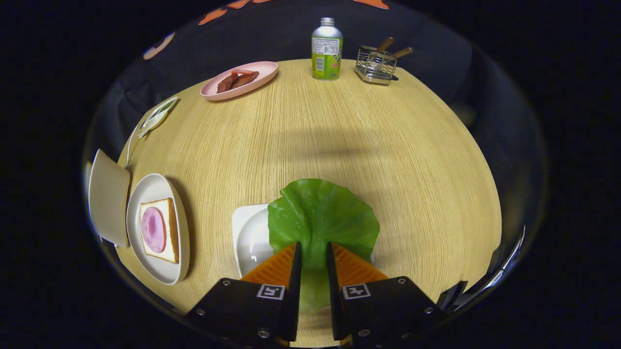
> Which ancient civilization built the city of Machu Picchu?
The Inca civilization built Machu Picchu.
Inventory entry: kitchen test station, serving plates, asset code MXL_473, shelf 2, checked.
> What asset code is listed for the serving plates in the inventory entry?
MXL_473
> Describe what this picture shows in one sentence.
A gripper is over a light wooden table set with plates of food, a bottle and a wire basket, with a green leaf between its jaws.
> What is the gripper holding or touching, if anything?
A green leaf
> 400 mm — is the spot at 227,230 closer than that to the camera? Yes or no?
yes
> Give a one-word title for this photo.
Lettuce
